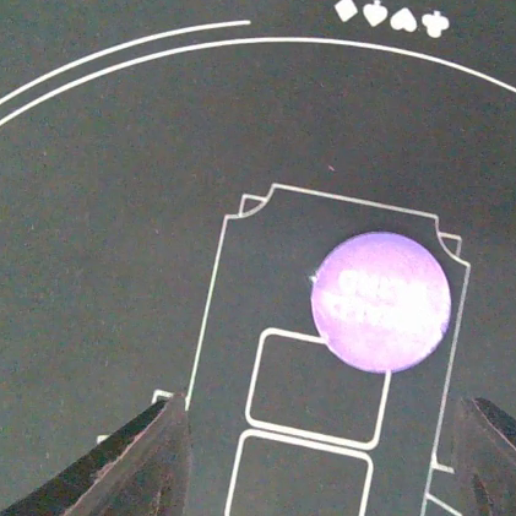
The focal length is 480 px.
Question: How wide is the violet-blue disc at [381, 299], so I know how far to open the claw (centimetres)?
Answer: Maybe 4.7 cm.

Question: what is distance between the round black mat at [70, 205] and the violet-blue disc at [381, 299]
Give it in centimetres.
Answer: My estimate is 11.4 cm.

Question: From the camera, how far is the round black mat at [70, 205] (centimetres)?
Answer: 16.9 cm or so.

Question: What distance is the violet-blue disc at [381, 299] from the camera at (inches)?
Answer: 6.3 in from the camera.

